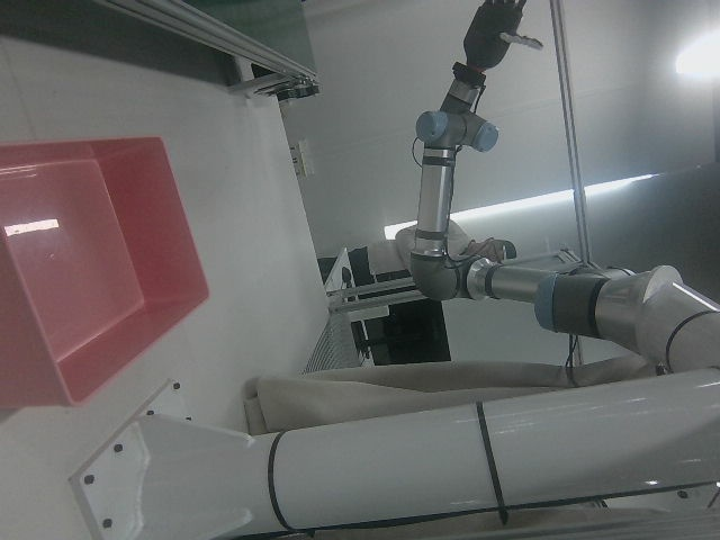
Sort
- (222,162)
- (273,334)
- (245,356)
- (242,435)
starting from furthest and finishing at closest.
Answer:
(273,334), (222,162), (245,356), (242,435)

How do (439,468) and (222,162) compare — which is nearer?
(439,468)

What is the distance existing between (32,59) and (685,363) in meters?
0.94

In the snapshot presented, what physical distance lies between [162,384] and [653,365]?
33.47 inches

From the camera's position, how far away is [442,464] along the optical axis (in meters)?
0.59

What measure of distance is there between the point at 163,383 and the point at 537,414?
53.9 cm

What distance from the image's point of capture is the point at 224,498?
63.6 cm

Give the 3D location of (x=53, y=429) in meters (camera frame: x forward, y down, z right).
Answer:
(0.568, 0.177, -0.339)

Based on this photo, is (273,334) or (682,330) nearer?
(682,330)

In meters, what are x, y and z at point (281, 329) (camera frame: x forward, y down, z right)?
(1.363, 0.162, -0.213)

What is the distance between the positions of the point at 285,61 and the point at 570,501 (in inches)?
38.32

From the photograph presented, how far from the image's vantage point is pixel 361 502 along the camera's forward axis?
2.005 ft

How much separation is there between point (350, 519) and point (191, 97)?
873 mm

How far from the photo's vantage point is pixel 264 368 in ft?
3.94

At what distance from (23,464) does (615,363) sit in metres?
0.98

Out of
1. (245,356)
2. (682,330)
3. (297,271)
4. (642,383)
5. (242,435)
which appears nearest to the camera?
(642,383)

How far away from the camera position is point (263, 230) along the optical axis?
1368mm

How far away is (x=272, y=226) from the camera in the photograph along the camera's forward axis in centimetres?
144.5

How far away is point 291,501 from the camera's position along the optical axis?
0.62m

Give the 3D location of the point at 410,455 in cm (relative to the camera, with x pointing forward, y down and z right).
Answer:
(60.7, 21.9, 5.5)

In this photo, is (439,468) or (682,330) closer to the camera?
(439,468)

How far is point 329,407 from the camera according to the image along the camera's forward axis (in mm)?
1008

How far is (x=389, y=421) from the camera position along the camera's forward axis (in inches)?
25.78
